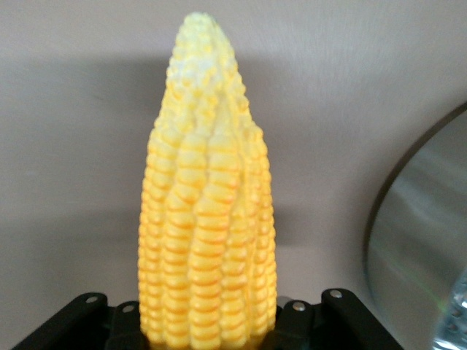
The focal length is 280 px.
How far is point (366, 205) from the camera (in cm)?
19.6
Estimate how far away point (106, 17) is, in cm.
16.1
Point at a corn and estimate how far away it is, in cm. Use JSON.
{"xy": [206, 262], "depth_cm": 8.6}
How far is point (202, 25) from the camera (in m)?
0.093
